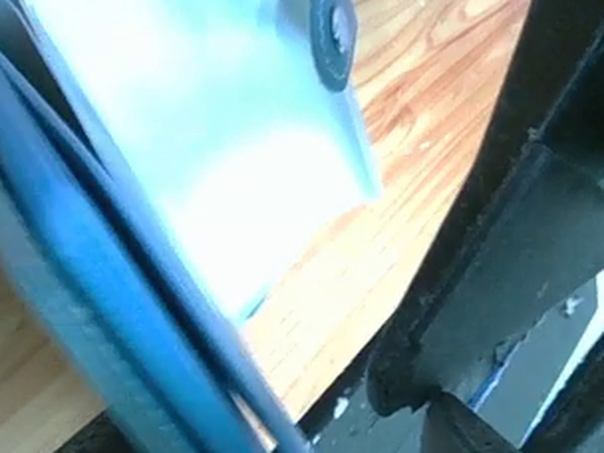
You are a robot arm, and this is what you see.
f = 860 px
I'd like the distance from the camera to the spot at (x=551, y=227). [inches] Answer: ~5.6 inches
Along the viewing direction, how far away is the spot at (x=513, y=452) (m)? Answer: ~0.110 metres
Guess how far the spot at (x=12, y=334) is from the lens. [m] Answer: ~0.155 metres
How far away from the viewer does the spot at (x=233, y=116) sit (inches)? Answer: ~7.6 inches
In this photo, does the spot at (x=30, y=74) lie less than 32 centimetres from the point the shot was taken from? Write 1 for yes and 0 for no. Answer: 1
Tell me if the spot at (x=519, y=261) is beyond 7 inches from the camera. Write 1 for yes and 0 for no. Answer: 0
